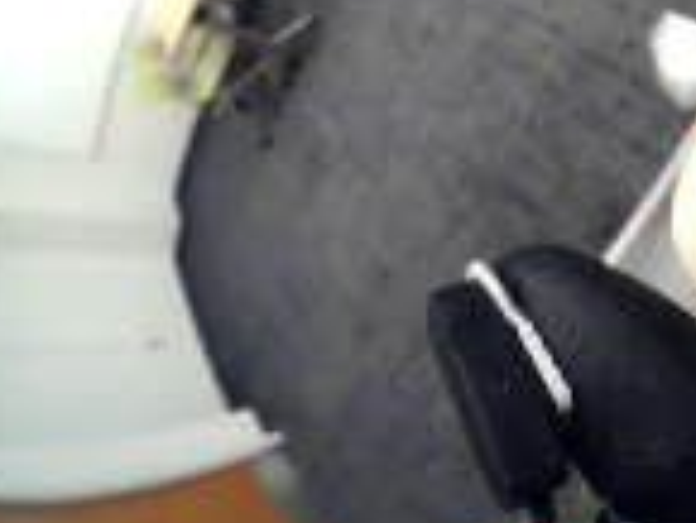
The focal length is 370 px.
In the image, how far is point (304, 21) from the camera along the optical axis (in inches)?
70.88

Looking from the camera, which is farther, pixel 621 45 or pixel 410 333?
pixel 410 333

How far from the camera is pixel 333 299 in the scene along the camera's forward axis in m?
1.829

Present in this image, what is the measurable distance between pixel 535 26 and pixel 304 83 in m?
1.285

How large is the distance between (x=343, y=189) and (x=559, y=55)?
108.7 cm

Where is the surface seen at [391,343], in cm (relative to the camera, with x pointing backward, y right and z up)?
(-157.8, 17.0, -34.3)

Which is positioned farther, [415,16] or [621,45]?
[415,16]

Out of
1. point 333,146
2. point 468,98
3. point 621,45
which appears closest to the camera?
point 621,45

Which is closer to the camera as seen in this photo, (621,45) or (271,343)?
(621,45)

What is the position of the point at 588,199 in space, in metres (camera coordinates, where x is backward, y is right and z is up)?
(-0.929, 0.687, 0.146)

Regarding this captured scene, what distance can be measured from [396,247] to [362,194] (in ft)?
0.950

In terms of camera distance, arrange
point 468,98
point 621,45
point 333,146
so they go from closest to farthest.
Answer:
1. point 621,45
2. point 468,98
3. point 333,146

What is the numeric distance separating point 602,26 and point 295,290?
1834mm

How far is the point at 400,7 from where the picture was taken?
4.417 ft

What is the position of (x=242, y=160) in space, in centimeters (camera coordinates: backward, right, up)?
(-240.9, -71.6, 63.5)

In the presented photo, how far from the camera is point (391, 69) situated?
4.662ft

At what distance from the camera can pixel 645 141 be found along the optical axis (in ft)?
2.546

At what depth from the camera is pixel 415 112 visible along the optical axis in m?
1.355

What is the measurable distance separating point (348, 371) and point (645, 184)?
146.8 cm

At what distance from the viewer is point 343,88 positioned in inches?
64.97

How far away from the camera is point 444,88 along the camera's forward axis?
1.241 metres

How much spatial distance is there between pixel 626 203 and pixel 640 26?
539 millimetres

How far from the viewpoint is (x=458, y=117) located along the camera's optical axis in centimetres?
121.3
